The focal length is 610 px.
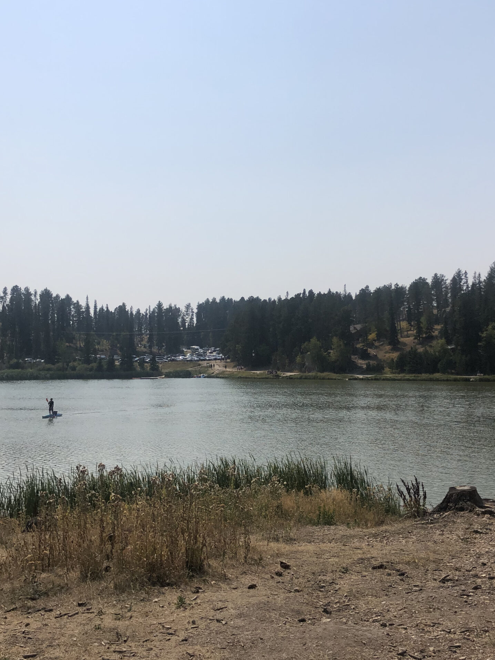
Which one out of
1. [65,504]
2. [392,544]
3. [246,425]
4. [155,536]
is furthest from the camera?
[246,425]

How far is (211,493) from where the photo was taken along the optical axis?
422 inches

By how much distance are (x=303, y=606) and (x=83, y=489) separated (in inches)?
266

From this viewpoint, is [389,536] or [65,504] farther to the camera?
[65,504]

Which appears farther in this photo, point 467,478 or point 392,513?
point 467,478

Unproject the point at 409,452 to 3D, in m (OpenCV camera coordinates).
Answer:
(7.70, 5.83, 28.70)

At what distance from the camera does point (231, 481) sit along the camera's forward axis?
48.8ft

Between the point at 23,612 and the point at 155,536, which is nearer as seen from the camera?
the point at 23,612

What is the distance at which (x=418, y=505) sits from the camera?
13.2 meters

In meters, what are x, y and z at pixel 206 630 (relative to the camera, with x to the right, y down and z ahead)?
(-0.35, 2.60, 5.29)

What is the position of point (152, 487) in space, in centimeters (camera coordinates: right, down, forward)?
(-215, 360, 1394)

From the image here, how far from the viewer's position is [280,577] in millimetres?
7009

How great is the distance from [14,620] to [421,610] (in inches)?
148

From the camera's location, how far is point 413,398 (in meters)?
63.3

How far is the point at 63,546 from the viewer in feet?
23.8

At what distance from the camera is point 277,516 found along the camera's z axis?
487 inches

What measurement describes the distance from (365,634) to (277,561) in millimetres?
2655

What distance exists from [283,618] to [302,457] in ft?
55.9

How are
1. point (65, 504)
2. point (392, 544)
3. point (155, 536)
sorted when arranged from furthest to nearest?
point (65, 504) → point (392, 544) → point (155, 536)

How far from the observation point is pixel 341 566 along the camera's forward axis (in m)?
7.47

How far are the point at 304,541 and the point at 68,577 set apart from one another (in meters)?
4.01

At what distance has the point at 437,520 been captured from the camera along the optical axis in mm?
11361

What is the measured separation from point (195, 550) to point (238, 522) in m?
3.54
